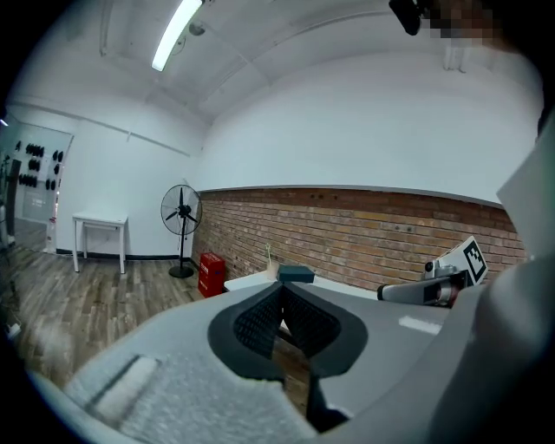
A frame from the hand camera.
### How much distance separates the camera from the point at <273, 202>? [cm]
127.8 cm.

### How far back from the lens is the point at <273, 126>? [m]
1.224 m.

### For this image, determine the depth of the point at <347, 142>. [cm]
78.9 cm.

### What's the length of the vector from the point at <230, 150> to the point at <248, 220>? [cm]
105.8 cm.

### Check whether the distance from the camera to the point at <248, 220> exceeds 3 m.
No.

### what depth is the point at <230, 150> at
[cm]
164.8 cm.

